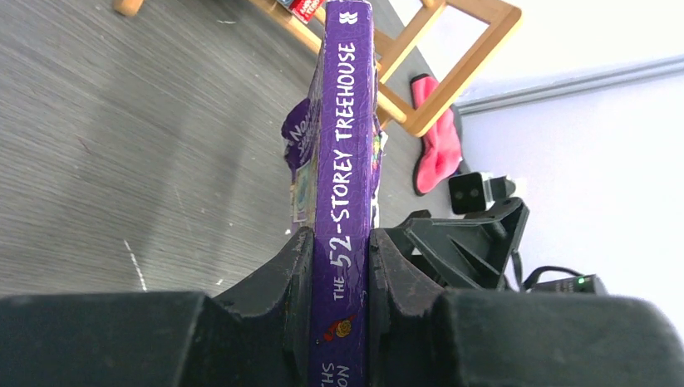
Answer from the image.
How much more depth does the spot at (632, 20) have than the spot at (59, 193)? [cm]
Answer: 43.8 cm
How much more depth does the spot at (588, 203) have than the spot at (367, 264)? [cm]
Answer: 61.0 cm
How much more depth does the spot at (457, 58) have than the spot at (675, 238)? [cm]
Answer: 20.7 cm
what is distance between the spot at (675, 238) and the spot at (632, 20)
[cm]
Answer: 42.2 cm
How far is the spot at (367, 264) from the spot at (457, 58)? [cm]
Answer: 83.6 cm
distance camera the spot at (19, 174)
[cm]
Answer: 23.5 cm
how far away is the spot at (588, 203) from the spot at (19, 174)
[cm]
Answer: 88.3 cm
